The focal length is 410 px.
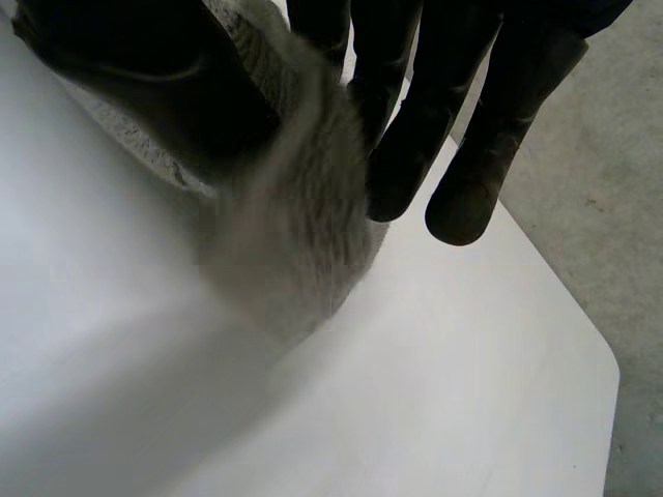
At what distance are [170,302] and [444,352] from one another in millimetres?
253

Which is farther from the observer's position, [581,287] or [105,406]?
[581,287]

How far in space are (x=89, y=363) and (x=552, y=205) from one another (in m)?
0.67

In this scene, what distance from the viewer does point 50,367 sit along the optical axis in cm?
20.1

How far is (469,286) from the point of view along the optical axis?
47.2 centimetres

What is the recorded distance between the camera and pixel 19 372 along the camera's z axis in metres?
0.19

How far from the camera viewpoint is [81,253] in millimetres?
233

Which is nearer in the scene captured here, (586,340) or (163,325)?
(163,325)

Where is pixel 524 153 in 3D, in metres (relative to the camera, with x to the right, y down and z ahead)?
(0.317, -0.147, 0.654)

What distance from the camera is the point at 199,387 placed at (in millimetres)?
236

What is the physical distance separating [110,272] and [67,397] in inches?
2.75

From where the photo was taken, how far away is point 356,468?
26.9 cm

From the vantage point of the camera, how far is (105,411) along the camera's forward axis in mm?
205

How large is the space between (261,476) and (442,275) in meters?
0.29

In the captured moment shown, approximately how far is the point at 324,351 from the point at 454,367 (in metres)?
0.15

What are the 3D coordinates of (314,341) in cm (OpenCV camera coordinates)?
(-1.0, 7.0, 29.9)

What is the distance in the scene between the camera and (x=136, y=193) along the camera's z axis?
271mm

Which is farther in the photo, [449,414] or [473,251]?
[473,251]

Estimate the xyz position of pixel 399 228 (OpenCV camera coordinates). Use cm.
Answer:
(7.8, -1.8, 44.9)

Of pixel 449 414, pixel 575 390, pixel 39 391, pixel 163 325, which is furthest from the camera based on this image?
pixel 575 390

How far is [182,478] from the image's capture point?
210 mm

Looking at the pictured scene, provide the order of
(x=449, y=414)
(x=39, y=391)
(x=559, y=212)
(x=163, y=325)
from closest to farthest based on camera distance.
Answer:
(x=39, y=391), (x=163, y=325), (x=449, y=414), (x=559, y=212)

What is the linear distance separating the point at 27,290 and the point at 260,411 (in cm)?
14.5
